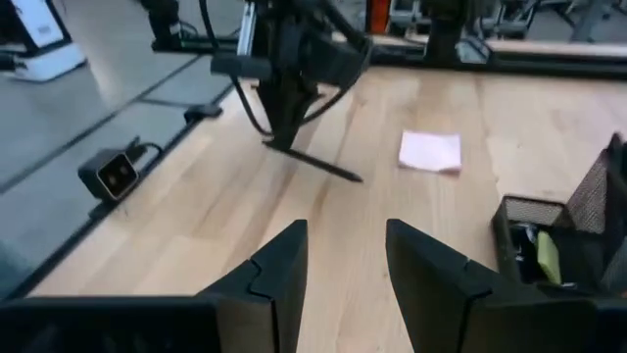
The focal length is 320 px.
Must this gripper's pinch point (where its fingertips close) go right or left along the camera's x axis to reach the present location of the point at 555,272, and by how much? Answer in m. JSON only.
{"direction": "right", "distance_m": 0.180}

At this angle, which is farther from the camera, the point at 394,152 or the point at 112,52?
the point at 112,52

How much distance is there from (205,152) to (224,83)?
0.218m

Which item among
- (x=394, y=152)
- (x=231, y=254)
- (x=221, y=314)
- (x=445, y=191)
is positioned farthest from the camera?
(x=394, y=152)

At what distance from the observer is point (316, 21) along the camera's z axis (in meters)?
0.323

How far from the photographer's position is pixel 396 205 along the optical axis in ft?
1.136

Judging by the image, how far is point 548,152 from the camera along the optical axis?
0.402 m

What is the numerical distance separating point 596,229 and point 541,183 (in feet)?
0.431

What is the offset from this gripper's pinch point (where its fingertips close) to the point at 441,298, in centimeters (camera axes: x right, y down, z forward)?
(1.7, 0.7, -4.1)

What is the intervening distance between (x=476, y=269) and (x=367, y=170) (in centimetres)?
32.6

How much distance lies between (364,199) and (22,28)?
3.399 m

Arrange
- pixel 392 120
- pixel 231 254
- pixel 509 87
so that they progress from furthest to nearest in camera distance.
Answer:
1. pixel 509 87
2. pixel 392 120
3. pixel 231 254

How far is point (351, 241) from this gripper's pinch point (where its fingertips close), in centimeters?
21.0

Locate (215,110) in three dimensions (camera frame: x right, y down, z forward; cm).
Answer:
(-16.0, -11.0, 51.0)

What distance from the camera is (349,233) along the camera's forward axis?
32.1 cm

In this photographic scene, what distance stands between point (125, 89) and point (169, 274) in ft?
8.886

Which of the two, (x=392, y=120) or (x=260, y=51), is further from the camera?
(x=260, y=51)

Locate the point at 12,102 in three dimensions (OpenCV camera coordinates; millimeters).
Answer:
(-2296, -578, 2389)

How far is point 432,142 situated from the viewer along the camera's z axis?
42.4 cm

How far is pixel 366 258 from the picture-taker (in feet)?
0.978

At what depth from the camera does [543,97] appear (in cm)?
50.5

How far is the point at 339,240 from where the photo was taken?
0.315 metres

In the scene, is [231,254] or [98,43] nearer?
[231,254]

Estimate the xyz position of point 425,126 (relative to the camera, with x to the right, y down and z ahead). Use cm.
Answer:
(16.0, -7.4, 45.7)

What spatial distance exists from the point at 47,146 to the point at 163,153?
6.847 feet

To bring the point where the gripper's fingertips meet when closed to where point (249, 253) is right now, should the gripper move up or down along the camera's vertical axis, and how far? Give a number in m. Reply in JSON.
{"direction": "down", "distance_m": 0.054}

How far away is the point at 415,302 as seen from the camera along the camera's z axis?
81 millimetres
